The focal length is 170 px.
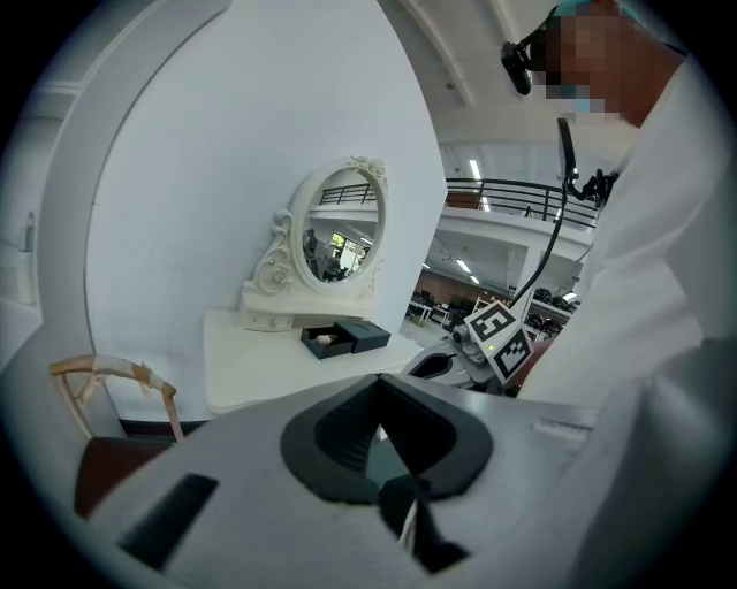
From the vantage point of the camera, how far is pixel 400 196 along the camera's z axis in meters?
1.040

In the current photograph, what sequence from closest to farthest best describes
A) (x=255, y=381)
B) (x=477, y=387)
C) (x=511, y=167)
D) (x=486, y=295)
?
1. (x=477, y=387)
2. (x=255, y=381)
3. (x=511, y=167)
4. (x=486, y=295)

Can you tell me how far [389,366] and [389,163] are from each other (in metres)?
1.087

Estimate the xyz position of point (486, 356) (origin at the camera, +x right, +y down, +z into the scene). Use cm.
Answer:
(13.2, 7.3, 17.3)

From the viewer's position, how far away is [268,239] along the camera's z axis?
614 millimetres

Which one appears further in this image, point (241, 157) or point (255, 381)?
point (241, 157)

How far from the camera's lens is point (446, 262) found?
553.2cm

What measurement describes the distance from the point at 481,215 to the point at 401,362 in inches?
131.77

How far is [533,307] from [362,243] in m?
3.614

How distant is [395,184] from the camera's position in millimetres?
975

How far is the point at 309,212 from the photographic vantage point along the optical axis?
0.676 metres

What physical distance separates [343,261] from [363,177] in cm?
46.0

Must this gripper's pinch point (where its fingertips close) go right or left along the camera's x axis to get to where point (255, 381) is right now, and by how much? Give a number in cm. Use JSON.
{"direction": "left", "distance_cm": 28.3}

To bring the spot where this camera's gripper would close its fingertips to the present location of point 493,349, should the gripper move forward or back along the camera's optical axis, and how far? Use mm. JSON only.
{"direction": "forward", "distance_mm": 63}

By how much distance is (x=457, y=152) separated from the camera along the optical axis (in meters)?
3.381

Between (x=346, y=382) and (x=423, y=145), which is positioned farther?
(x=423, y=145)

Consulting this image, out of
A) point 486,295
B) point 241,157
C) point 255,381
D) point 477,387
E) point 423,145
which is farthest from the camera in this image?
point 486,295

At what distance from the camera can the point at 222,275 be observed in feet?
1.742

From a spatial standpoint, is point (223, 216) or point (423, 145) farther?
point (423, 145)

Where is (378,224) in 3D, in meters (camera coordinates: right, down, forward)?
(0.038, -0.413, 1.004)

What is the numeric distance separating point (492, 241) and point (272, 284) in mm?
3646

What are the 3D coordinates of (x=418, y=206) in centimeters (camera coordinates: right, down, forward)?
(36.0, -67.3, 123.8)

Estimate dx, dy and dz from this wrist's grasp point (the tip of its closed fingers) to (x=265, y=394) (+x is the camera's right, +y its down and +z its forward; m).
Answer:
(-0.244, 0.171, 0.208)

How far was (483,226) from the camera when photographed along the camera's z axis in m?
2.832

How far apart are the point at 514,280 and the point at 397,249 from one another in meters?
5.298

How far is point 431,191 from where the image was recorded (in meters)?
1.311

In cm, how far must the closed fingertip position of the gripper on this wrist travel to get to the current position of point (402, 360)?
73.5
